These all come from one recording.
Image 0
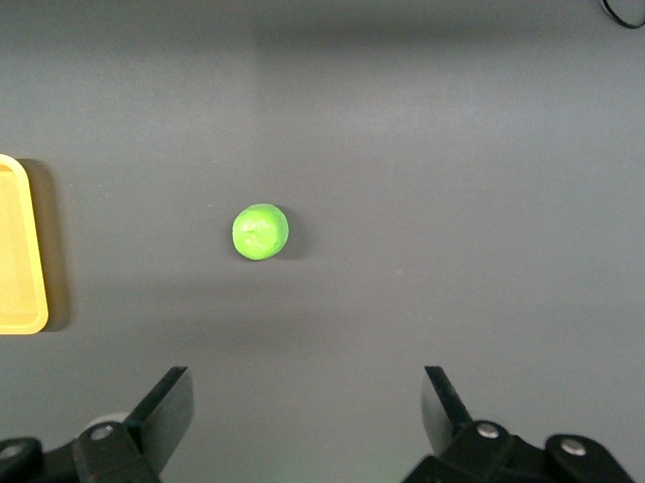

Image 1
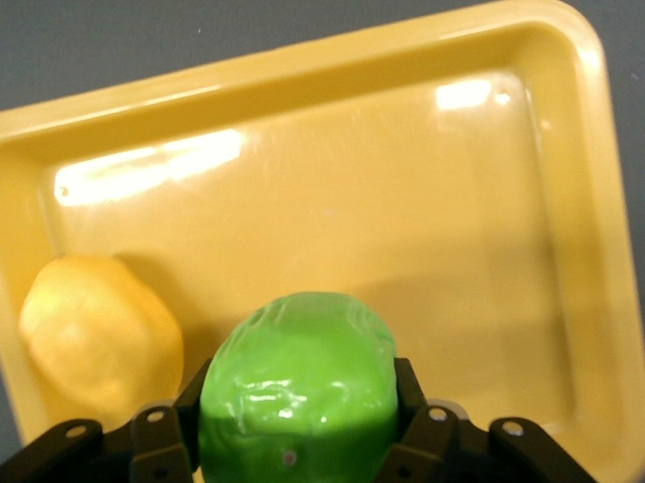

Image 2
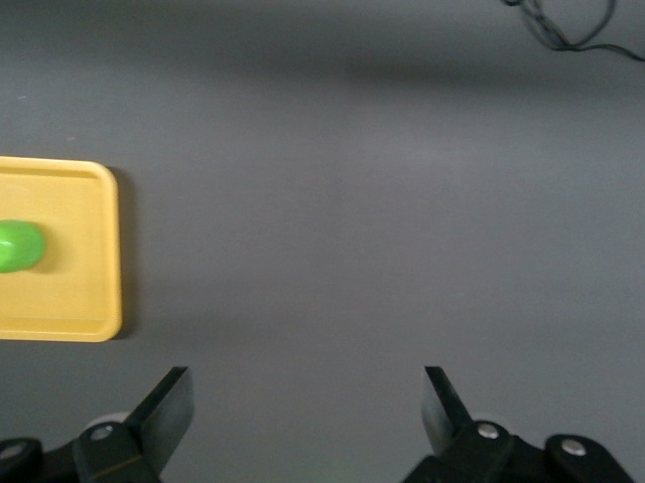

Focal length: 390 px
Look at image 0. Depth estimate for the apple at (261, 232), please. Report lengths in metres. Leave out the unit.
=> 0.493
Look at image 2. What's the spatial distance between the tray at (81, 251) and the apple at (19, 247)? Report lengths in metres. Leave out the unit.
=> 0.075
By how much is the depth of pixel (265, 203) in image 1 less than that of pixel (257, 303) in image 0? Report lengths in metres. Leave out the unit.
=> 0.369
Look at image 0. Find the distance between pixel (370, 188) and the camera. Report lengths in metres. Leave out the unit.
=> 0.554
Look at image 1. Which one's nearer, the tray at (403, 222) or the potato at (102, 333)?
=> potato
